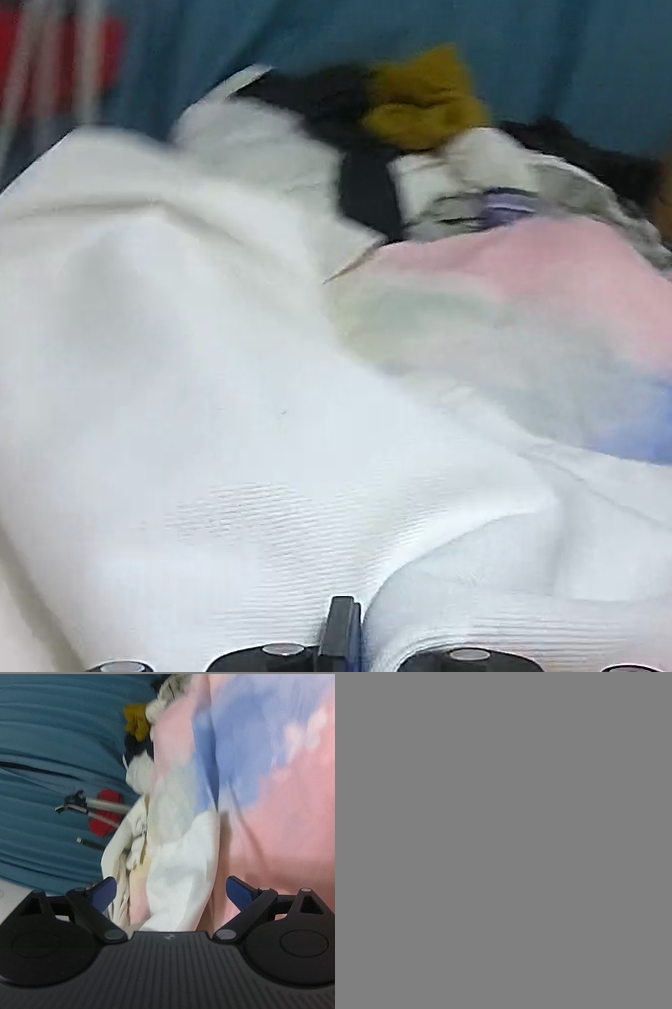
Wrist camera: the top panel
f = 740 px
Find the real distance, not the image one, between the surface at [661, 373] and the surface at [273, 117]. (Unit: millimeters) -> 1031 millimeters
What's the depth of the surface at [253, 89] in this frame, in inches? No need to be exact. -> 60 inches
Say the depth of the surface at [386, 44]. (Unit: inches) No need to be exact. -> 65 inches
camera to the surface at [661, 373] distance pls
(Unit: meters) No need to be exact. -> 0.59 meters
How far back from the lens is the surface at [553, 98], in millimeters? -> 1787 millimeters
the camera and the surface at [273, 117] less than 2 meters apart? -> yes
